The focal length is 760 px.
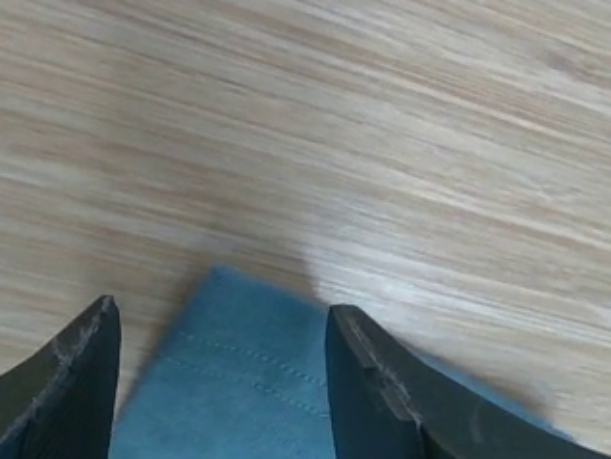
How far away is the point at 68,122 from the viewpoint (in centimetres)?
14.0

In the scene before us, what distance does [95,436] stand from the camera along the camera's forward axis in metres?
0.115

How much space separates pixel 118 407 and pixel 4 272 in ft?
0.121

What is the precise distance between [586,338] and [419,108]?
0.071 m

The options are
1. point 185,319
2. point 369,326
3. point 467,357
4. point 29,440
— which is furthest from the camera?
point 467,357

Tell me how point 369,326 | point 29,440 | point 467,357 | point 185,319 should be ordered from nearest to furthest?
point 29,440, point 369,326, point 185,319, point 467,357

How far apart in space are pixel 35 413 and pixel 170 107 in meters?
0.074

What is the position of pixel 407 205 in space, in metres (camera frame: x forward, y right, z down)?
(0.164, 0.021, -0.005)

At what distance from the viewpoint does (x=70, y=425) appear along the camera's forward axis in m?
0.096

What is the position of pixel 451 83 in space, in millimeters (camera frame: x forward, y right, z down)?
(160, 30, -30)

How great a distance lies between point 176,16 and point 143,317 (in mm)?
60

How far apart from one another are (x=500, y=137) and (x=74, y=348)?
0.332ft

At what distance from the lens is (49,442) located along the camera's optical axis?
85 mm

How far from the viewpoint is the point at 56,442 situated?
0.089m

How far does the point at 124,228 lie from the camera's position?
148 millimetres

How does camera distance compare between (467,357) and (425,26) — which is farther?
(467,357)

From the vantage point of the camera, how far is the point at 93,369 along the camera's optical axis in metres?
0.114

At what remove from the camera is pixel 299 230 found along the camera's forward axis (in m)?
0.158

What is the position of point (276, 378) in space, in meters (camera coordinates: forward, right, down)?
(0.164, -0.006, 0.032)

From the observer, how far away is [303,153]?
15.5cm

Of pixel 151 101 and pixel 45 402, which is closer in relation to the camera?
pixel 45 402

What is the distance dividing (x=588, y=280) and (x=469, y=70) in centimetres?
5.9

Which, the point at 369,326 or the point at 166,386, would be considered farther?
the point at 166,386
